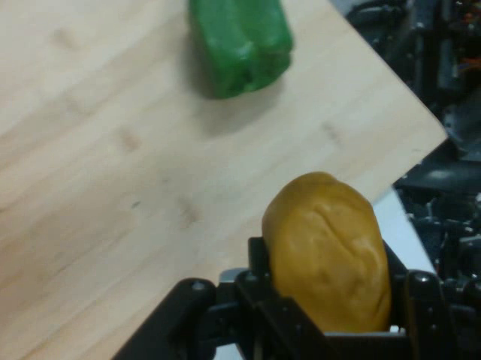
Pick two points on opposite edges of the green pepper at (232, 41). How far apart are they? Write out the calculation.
Physical size ≈ 6.2 cm
Edge pixels: (200, 52), (287, 23)
Size in the image = √((287 - 200)² + (52 - 23)²) = 92 px
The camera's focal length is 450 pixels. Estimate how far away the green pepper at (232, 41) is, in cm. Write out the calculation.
Depth = focal length × physical size / size in the image = 450 × 6.2 / 92 = 30.3 cm
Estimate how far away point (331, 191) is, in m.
0.164
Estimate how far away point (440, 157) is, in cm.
75.2
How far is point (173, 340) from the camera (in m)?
0.110
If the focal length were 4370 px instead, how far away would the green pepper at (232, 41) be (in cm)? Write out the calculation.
Depth = focal length × physical size / size in the image = 4370 × 6.2 / 92 = 294.5 cm
